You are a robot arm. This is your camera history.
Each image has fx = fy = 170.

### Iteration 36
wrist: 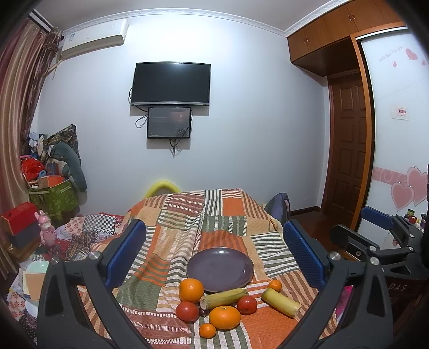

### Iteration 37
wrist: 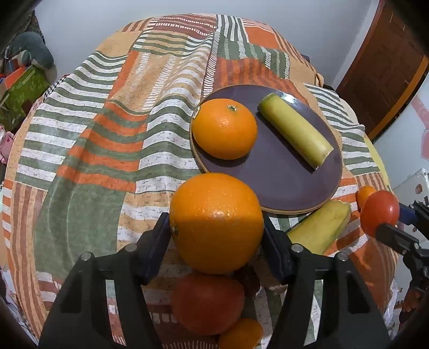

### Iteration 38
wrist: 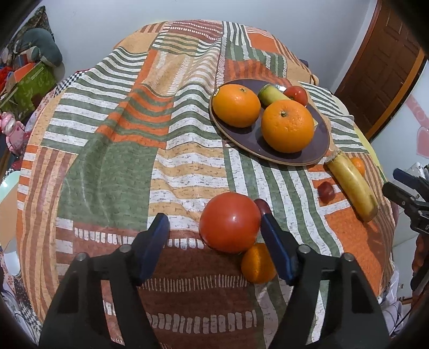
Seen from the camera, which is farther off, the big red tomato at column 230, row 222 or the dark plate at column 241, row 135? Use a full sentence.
Of the big red tomato at column 230, row 222 and the dark plate at column 241, row 135, the camera is farther from the dark plate.
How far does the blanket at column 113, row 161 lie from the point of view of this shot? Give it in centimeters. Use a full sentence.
The camera is separated from the blanket at column 113, row 161 by 15.4 centimetres.
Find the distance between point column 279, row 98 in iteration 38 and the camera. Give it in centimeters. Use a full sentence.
The estimated depth of point column 279, row 98 in iteration 38 from the camera is 22.0 centimetres.
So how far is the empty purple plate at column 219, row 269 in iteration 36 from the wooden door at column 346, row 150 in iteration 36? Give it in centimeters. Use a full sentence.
The empty purple plate at column 219, row 269 in iteration 36 and the wooden door at column 346, row 150 in iteration 36 sit about 210.2 centimetres from each other.
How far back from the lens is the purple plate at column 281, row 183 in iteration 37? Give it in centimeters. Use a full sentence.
The range from the camera to the purple plate at column 281, row 183 in iteration 37 is 16.1 centimetres.
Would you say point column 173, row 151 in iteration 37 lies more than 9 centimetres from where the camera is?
yes
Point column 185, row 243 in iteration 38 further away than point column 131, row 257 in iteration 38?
yes
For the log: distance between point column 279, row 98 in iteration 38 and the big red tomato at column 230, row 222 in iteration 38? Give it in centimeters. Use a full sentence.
The vector from point column 279, row 98 in iteration 38 to the big red tomato at column 230, row 222 in iteration 38 has a length of 20.5 centimetres.
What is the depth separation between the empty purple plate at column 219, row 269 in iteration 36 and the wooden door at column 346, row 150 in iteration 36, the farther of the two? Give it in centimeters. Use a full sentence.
The distance from the camera to the wooden door at column 346, row 150 in iteration 36 exceeds that to the empty purple plate at column 219, row 269 in iteration 36 by 117.2 centimetres.
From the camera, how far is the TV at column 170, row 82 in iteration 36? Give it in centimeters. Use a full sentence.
The picture puts the TV at column 170, row 82 in iteration 36 at a depth of 129.2 centimetres.
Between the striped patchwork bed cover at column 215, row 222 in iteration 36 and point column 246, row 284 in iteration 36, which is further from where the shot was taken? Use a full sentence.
Of the two, point column 246, row 284 in iteration 36 and the striped patchwork bed cover at column 215, row 222 in iteration 36, the farther is the striped patchwork bed cover at column 215, row 222 in iteration 36.
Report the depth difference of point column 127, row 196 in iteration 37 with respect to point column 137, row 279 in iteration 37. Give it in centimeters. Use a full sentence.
Point column 127, row 196 in iteration 37 sits deeper in the scene than point column 137, row 279 in iteration 37, by 8.1 centimetres.
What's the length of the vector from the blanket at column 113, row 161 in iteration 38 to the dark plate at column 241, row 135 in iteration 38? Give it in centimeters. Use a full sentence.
Measured in 3D, the distance from the blanket at column 113, row 161 in iteration 38 to the dark plate at column 241, row 135 in iteration 38 is 15.6 centimetres.
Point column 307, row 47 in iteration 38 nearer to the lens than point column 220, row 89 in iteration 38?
no
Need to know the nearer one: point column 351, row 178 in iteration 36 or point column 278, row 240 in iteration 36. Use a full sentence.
Measured from the camera, the closer of point column 351, row 178 in iteration 36 and point column 278, row 240 in iteration 36 is point column 278, row 240 in iteration 36.
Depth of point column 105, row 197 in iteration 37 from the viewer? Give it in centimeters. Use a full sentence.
Along the camera's viewing axis, point column 105, row 197 in iteration 37 is 12.8 centimetres out.
